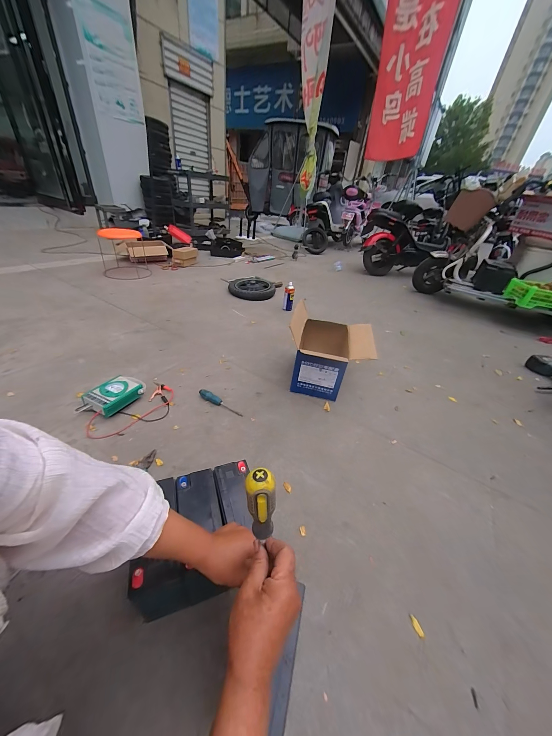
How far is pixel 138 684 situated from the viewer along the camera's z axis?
42.1cm

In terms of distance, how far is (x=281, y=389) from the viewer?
107.1 cm

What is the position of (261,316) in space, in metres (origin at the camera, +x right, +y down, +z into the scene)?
(-0.095, -0.328, 1.645)

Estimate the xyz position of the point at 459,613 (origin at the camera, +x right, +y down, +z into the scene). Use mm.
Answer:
(387, 519, 544)

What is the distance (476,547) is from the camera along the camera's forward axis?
0.650 metres

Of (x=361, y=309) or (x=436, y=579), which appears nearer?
(x=436, y=579)

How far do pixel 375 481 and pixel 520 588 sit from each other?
1.190 ft

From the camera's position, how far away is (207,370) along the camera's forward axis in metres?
1.117

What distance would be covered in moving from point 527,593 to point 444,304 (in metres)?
2.128

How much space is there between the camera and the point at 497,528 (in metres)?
0.702

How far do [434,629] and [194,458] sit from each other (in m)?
0.668

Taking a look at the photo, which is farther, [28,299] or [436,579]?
[28,299]

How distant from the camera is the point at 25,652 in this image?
43.0cm

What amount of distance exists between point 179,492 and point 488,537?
791 millimetres

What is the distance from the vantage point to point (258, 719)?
0.232m

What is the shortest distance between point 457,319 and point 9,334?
112.70 inches

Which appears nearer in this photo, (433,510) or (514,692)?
(514,692)

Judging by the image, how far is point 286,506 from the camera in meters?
0.681

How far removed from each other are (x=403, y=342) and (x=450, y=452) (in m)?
0.885

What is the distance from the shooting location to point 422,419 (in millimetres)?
1016

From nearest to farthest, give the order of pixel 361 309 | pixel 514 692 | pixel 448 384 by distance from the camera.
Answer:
pixel 514 692 → pixel 448 384 → pixel 361 309

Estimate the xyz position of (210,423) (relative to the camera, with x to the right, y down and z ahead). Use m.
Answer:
(-0.224, 0.190, 0.883)

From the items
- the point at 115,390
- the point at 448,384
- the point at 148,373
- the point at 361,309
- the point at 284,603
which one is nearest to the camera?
the point at 284,603
